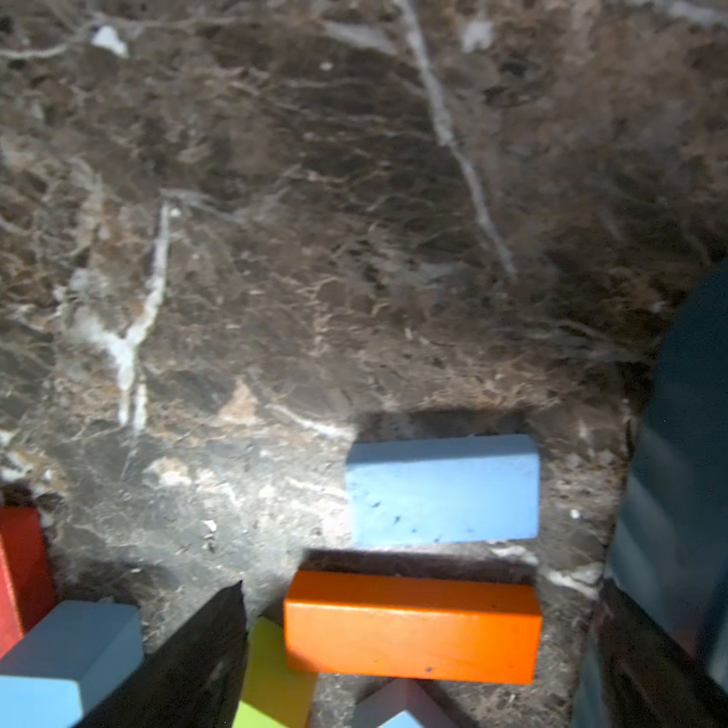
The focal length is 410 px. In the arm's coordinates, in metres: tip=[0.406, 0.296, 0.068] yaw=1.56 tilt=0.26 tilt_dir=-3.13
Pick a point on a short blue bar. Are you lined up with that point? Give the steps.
Short blue bar: at (443, 491)
Where the gripper would land: (420, 519)
Error right in the picture ≈ 0.008 m
Error up in the picture ≈ 0.010 m
Picture right, in the arm's axes = (cos(yaw), sin(yaw)) = (cos(1.56), sin(1.56)) = (0.011, 1.000)
Picture up, in the arm's axes = (-sin(yaw), cos(yaw)) = (-1.000, 0.011)
Move = error right * picture right + error up * picture up = 0.008 * (0.011, 1.000) + 0.010 * (-1.000, 0.011) = (-0.010, 0.008) m
Target = tip + move = (0.406, 0.296) + (-0.010, 0.008) = (0.396, 0.304) m
Length of the move = sqrt((-0.010)^2 + 0.008^2) = 0.013 m
Lined up (within 0.02 m)? 0.013 < 0.02, so yes
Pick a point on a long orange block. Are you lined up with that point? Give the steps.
Long orange block: at (411, 627)
Where the gripper would land: (420, 519)
Error right in the picture ≈ -0.003 m
Error up in the picture ≈ -0.039 m
Picture right, in the arm's axes = (cos(yaw), sin(yaw)) = (cos(1.56), sin(1.56)) = (0.011, 1.000)
Picture up, in the arm's axes = (-sin(yaw), cos(yaw)) = (-1.000, 0.011)
Move = error right * picture right + error up * picture up = -0.003 * (0.011, 1.000) + (-0.039) * (-1.000, 0.011) = (0.039, -0.003) m
Target = tip + move = (0.406, 0.296) + (0.039, -0.003) = (0.445, 0.293) m
Length of the move = sqrt(0.039^2 + (-0.003)^2) = 0.039 m
Lined up (within 0.02 m)? 0.039 >= 0.02, so no
